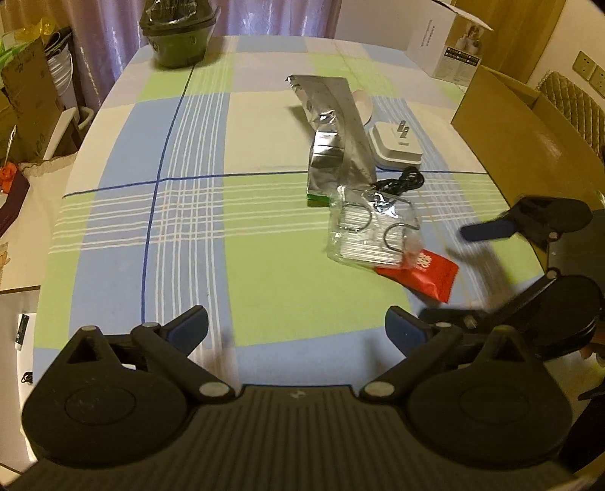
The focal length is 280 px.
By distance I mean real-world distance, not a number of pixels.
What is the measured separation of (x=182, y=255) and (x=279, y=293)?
0.09 meters

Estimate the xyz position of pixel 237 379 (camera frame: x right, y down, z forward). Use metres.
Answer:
(-0.043, 0.097, 0.180)

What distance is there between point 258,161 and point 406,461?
291mm

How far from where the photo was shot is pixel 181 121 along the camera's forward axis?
315 millimetres

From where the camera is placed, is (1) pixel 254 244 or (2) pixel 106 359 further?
(1) pixel 254 244

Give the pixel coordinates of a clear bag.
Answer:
[373, 234]

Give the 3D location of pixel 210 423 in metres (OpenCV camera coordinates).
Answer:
(-0.018, 0.038, 0.048)

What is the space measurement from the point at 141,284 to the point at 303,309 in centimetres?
13.4

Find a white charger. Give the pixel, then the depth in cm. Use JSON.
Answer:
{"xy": [395, 145], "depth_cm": 29.8}

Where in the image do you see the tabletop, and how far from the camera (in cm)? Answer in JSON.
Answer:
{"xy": [188, 234], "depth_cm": 23.7}

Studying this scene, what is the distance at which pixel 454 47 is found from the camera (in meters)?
0.44

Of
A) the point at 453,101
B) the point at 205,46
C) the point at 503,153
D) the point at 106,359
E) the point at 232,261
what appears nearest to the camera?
the point at 106,359

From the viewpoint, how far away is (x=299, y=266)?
0.23m

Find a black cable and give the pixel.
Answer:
(400, 181)

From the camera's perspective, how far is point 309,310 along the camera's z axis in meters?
0.21

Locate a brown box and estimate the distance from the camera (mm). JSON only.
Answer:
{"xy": [503, 125], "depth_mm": 297}

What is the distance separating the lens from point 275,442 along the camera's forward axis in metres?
0.04

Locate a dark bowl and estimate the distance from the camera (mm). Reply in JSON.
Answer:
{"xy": [177, 34], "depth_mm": 319}

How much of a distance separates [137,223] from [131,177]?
0.07m

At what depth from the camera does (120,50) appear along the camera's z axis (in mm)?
923

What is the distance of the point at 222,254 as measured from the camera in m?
0.23

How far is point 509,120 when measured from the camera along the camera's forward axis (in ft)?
0.93

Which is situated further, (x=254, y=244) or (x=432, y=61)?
(x=432, y=61)
